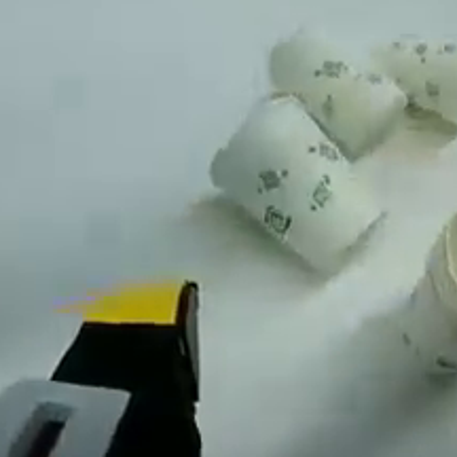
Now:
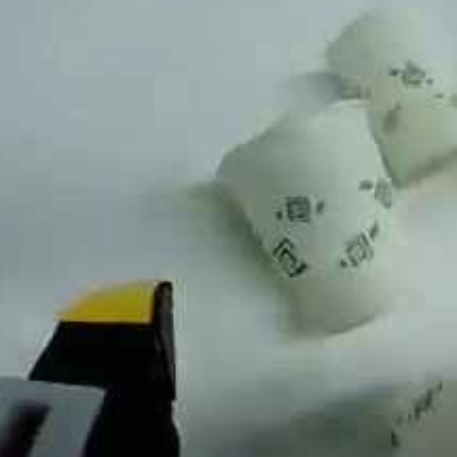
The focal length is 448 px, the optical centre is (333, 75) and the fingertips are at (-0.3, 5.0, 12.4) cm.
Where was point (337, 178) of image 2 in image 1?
[288, 148]
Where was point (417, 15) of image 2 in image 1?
[325, 23]
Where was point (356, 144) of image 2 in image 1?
[295, 122]
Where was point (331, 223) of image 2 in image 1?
[296, 182]
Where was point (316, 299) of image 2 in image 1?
[305, 244]
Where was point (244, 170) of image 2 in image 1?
[228, 171]
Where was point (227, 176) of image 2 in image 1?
[222, 184]
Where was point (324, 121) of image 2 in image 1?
[267, 114]
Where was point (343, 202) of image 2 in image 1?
[299, 164]
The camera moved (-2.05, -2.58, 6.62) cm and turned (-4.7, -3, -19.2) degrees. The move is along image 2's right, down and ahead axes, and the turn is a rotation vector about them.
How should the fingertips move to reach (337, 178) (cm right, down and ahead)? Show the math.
In image 1: (288, 148)
Lens distortion: small
With the camera's turn undone = (288, 148) rotated by (4.7, 3, 19.2) degrees = (296, 96)
Parallax in y = 96 - 178 = -82 px
Pixels from centre = 96 - 75 = 21 px
Depth = (focal length × move down - pixels from centre × move ahead) / parallax = (448 × (-2.58) - 21 × 6.62) / (-82) = (-1155.84 - 139.02) / (-82) = -1294.86 / (-82) = 15.8 cm
Right of the camera = (x - centre x) × depth / focal length = (337 - 333) × 15.8 / 448 = 0.1 cm
Down from the camera = (y - centre y) × depth / focal length = (178 - 75) × 15.8 / 448 = 3.6 cm
Offset = (right, down, depth) - fingertips = (0.1, 3.6, 15.8) - (-0.3, 5.0, 12.4) = (0.4, -1.4, 3.4) cm
Between the fingers? no
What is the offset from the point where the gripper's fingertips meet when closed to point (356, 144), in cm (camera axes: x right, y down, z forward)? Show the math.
In image 1: (295, 122)
Lens distortion: small
With the camera's turn undone = (295, 122) rotated by (4.7, 3, 19.2) degrees = (311, 75)
Parallax in y = 75 - 144 = -69 px
Pixels from centre = 75 - 75 = 0 px
Depth = (focal length × move down - pixels from centre × move ahead) / parallax = (448 × (-2.58) - 0 × 6.62) / (-69) = (-1155.84 - 0) / (-69) = -1155.84 / (-69) = 16.8 cm
Right of the camera = (x - centre x) × depth / focal length = (356 - 333) × 16.8 / 448 = 0.9 cm
Down from the camera = (y - centre y) × depth / focal length = (144 - 75) × 16.8 / 448 = 2.6 cm
Offset = (right, down, depth) - fingertips = (0.9, 2.6, 16.8) - (-0.3, 5.0, 12.4) = (1.2, -2.4, 4.4) cm
Between the fingers? no
